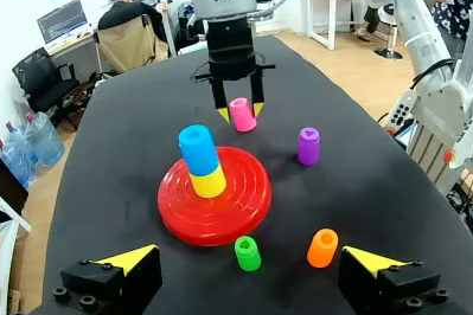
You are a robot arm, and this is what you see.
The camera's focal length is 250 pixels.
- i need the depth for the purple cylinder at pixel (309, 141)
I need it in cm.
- 37.4 cm
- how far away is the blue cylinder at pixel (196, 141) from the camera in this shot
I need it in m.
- 0.285 m
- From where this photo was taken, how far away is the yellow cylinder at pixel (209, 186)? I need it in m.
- 0.334 m
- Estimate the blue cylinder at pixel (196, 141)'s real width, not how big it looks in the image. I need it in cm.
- 4.1 cm
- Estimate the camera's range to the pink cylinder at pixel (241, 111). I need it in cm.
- 45.2 cm
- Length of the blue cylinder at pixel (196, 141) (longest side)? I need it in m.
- 0.066 m
